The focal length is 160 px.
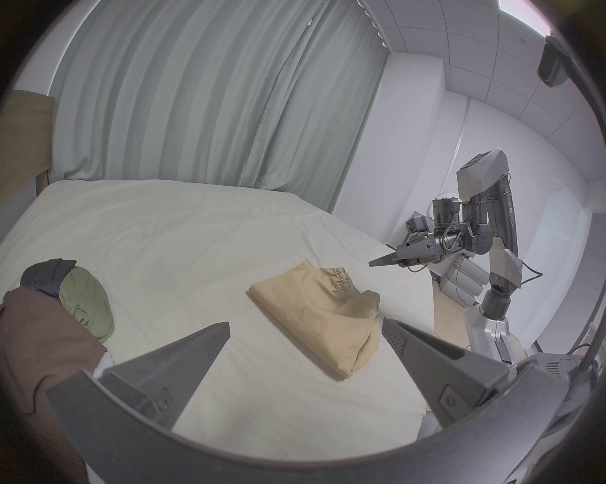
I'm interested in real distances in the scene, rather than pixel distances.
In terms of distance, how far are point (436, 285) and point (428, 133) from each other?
2.164 metres

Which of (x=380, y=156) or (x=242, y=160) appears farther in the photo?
(x=380, y=156)

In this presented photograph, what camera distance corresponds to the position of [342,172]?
2040 mm

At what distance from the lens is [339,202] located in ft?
7.316

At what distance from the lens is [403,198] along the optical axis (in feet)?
6.446

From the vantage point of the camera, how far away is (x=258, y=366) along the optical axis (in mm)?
207

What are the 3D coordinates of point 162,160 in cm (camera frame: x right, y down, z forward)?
(-88.1, -51.5, 76.5)

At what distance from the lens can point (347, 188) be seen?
213.6 centimetres

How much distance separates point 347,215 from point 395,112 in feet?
5.137

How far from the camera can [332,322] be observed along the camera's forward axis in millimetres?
274

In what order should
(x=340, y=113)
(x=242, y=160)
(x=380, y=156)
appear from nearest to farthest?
(x=242, y=160), (x=340, y=113), (x=380, y=156)

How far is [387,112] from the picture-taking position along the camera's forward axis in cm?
164.0

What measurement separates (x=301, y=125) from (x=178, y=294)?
156.3 cm

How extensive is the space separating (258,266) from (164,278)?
0.227m

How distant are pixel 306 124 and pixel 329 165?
1.977ft

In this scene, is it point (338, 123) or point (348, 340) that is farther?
point (338, 123)

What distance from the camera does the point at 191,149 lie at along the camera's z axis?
2.785 feet

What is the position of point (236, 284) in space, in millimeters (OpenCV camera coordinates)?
(-146, 92, 338)

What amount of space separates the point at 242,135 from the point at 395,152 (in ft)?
6.018

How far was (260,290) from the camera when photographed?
316 mm

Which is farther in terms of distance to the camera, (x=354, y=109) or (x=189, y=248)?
(x=354, y=109)

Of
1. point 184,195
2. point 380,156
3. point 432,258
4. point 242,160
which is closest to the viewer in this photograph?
point 432,258

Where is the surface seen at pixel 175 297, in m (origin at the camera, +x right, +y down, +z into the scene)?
(-0.235, 0.101, 0.248)
